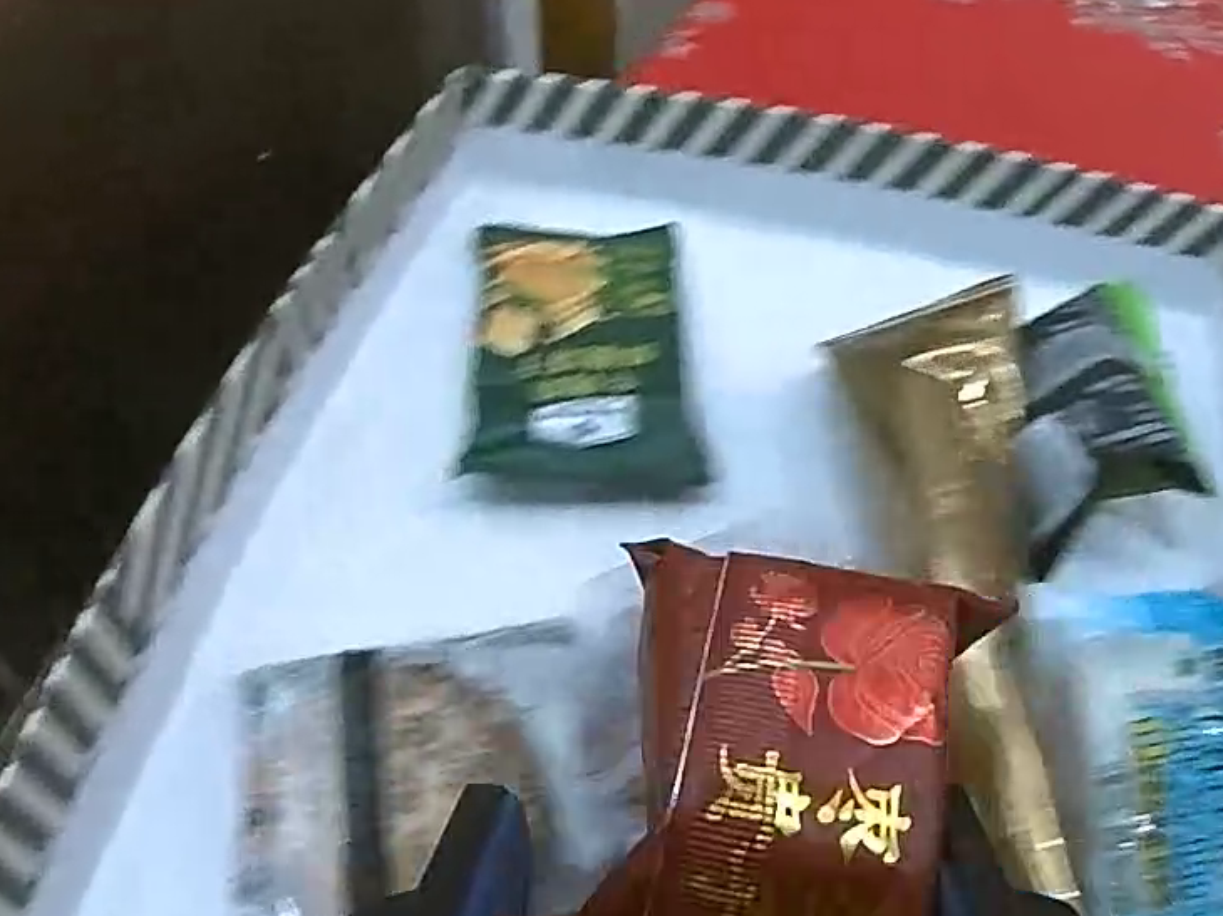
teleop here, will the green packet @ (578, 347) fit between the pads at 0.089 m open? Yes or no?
yes
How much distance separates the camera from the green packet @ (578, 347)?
approx. 9.1 in
